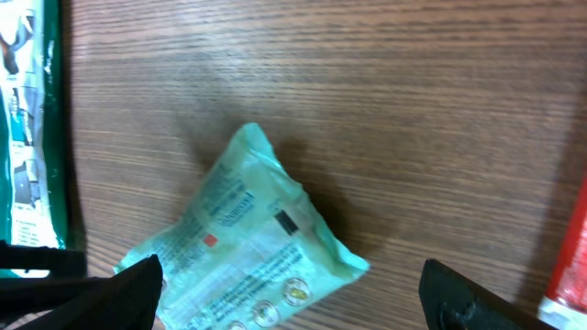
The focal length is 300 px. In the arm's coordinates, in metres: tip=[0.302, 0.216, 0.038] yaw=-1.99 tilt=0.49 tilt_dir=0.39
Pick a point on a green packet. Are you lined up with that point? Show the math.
Green packet: pixel (255, 259)
Going straight down, the gripper lands at: (315, 243)
Offset right in the picture ≈ -0.025 m
Offset up in the picture ≈ -0.009 m
Picture right, in the arm's axes = (cos(yaw), sin(yaw)) = (cos(-1.99), sin(-1.99)) = (-0.407, -0.913)
Picture up, in the arm's axes = (-sin(yaw), cos(yaw)) = (0.913, -0.407)
Move = offset right · picture right + offset up · picture up = -0.025 · (-0.407, -0.913) + (-0.009) · (0.913, -0.407) = (0.002, 0.026) m
Target = tip + move = (0.302, 0.216) + (0.002, 0.026) = (0.304, 0.242) m
Length of the move = √(0.002² + 0.026²) = 0.026 m
Lined up (within 0.02 m)? 0.026 ≥ 0.02, so no
